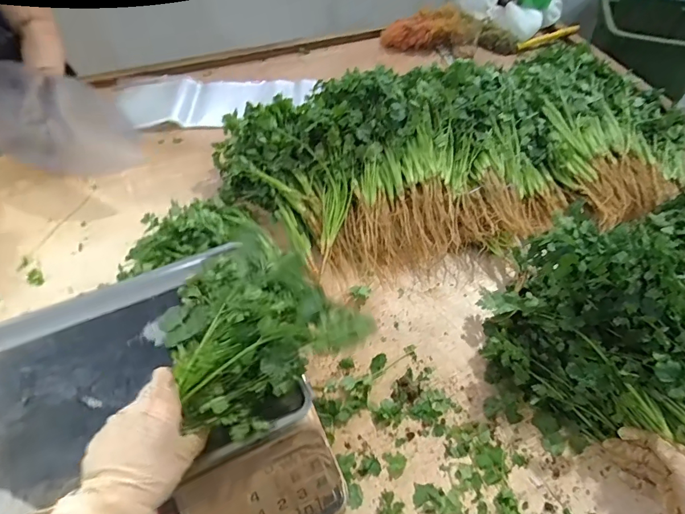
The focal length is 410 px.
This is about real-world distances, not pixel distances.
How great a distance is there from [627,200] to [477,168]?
269mm

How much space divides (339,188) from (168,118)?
0.465m

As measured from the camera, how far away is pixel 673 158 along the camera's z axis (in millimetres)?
795

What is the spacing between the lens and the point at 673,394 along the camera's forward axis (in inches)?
16.49

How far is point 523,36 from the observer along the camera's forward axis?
110.7cm

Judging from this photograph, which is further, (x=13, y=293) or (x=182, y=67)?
(x=182, y=67)

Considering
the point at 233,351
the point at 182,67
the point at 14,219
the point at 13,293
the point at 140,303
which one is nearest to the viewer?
the point at 233,351

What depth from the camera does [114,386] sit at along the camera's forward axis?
468mm

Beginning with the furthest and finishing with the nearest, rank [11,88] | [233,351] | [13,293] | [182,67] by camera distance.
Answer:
[182,67] > [11,88] > [13,293] > [233,351]

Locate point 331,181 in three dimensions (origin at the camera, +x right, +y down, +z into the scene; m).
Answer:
(-0.016, -0.128, 0.702)

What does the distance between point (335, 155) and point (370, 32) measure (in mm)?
638

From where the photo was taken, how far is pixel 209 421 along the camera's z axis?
0.385m

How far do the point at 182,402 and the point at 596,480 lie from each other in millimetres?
483

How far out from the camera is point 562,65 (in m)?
0.843

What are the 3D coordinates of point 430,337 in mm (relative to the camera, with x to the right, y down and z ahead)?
(130, 117, 597)

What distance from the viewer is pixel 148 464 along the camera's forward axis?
334 mm

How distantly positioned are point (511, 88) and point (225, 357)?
0.719 metres

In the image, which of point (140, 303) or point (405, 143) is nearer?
point (140, 303)

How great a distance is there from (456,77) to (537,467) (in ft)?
2.116

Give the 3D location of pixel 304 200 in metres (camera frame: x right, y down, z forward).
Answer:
(-0.063, -0.096, 0.711)

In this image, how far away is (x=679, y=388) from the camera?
16.21 inches

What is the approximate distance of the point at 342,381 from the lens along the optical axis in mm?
563
